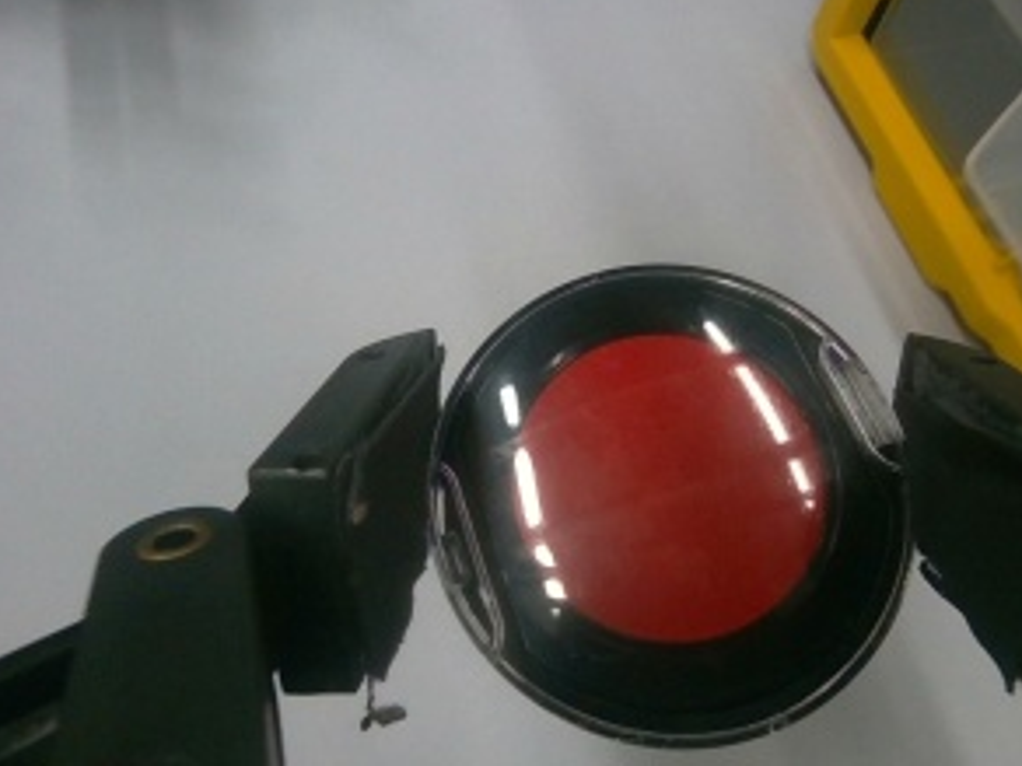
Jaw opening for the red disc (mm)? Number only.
33
